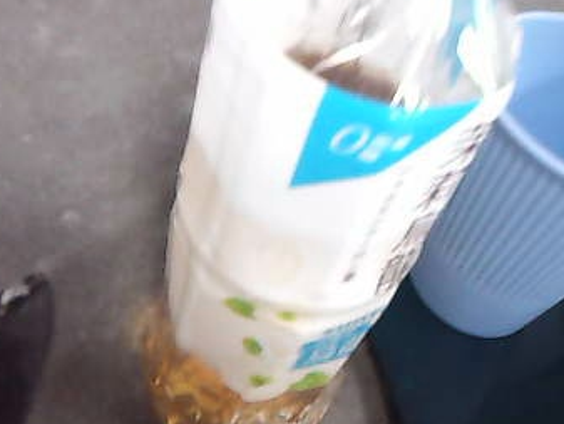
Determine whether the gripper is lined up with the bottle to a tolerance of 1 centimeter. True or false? false
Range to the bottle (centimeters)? 13.3 centimeters
